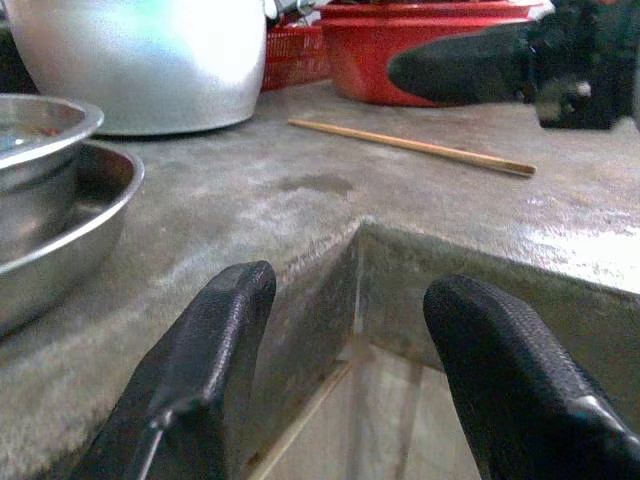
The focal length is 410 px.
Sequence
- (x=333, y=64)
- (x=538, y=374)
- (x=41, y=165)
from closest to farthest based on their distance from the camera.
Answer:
1. (x=538, y=374)
2. (x=41, y=165)
3. (x=333, y=64)

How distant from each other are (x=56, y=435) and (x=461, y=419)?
95 millimetres

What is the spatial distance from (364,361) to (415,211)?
102mm

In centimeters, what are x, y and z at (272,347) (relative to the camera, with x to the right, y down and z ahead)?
(-2.1, 4.5, 16.8)

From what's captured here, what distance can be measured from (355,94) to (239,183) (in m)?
0.32

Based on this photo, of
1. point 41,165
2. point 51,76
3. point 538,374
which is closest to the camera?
point 538,374

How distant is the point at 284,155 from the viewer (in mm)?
312

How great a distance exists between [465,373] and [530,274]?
10.9 centimetres

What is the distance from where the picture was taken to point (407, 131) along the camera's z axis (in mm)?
388

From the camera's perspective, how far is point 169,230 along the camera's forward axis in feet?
0.64

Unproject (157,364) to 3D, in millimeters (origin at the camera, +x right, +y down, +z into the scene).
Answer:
(-26, 20, 64)

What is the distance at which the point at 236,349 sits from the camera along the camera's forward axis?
6.7 centimetres

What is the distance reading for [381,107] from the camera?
1.604 ft

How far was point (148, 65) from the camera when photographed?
30.6 centimetres

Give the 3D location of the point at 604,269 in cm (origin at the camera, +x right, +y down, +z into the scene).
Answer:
(11.9, 1.3, 17.2)

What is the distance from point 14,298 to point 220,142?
25.2 cm

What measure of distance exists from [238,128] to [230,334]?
348 mm

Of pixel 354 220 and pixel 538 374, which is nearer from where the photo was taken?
pixel 538 374

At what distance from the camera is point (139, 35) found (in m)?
0.29

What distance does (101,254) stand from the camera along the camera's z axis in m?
0.15

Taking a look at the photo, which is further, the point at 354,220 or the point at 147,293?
the point at 354,220

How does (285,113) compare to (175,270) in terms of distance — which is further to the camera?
(285,113)

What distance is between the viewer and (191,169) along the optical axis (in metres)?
0.28
